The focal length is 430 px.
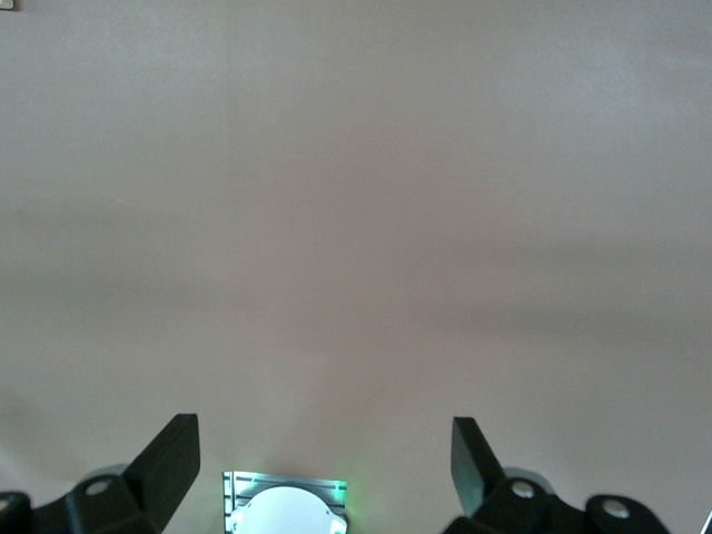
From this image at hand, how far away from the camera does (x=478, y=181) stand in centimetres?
52.1

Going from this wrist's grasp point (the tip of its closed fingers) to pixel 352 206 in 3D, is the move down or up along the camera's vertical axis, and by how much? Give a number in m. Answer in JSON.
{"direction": "up", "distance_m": 0.137}

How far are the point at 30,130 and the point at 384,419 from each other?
23.59 inches

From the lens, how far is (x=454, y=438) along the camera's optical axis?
14.1 centimetres

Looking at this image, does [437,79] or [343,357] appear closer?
[437,79]

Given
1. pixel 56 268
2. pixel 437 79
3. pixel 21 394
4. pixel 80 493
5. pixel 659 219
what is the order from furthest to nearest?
pixel 21 394 > pixel 56 268 > pixel 659 219 > pixel 437 79 > pixel 80 493

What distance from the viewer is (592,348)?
586 mm

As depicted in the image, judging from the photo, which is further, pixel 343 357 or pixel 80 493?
pixel 343 357

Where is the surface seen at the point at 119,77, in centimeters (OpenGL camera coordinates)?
(-27.9, 22.4, -49.8)

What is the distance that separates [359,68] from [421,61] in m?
0.069

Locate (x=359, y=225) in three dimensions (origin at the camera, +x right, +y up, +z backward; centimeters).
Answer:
(0.1, 5.5, -54.3)

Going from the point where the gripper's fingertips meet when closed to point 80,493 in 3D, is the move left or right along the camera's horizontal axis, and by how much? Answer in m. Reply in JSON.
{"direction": "left", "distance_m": 0.056}

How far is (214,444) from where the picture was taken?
0.660 meters

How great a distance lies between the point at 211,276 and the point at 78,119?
245 mm

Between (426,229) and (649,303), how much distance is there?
31.3 cm

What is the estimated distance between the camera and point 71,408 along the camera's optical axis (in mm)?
648

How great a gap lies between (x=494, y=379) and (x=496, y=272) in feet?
0.530

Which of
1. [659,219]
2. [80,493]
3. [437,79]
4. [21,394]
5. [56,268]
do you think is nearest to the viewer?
[80,493]

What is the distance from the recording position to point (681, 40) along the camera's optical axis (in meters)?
0.467

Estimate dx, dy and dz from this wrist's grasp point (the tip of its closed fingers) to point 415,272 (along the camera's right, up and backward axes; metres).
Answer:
(0.084, 0.055, -0.397)

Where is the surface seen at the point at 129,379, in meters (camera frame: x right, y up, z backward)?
(-0.337, -0.164, -0.628)

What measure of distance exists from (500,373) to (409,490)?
9.64 inches

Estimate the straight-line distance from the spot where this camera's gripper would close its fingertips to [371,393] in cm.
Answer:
47.3

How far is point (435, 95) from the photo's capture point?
493 mm

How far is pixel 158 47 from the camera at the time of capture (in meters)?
0.486

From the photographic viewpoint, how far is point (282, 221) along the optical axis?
54.5 cm
